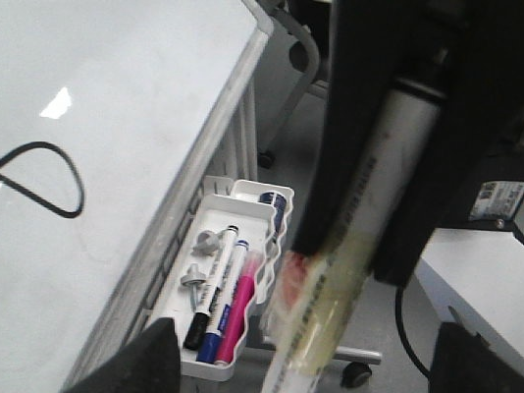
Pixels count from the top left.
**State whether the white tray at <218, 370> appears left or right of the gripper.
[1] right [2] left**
[2] left

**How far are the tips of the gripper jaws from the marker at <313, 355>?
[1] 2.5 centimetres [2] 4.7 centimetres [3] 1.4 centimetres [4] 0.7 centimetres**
[1] 2.5 centimetres

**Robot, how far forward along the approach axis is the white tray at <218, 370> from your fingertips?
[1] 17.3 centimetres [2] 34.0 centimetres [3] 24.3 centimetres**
[3] 24.3 centimetres

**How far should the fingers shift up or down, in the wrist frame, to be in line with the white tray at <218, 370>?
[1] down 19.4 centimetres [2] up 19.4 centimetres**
[1] down 19.4 centimetres

